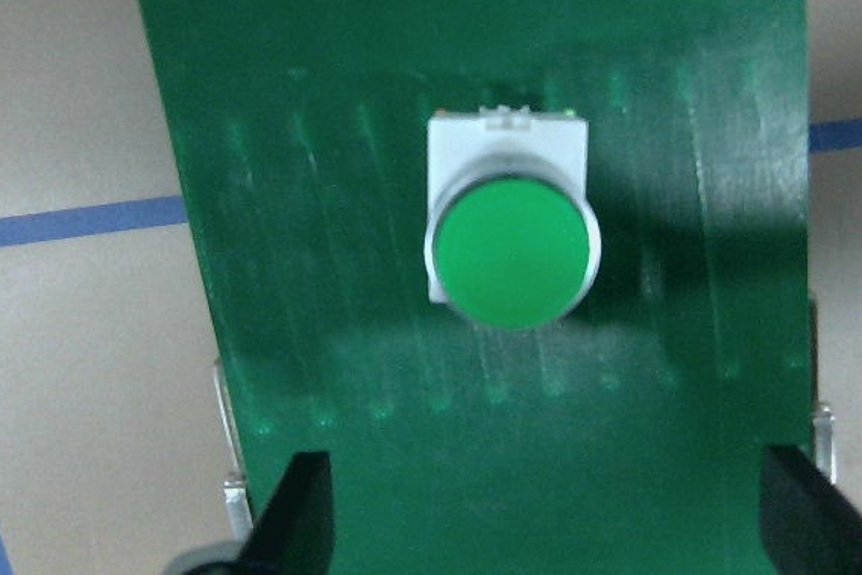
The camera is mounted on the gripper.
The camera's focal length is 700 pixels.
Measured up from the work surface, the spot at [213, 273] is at 0.0 in.
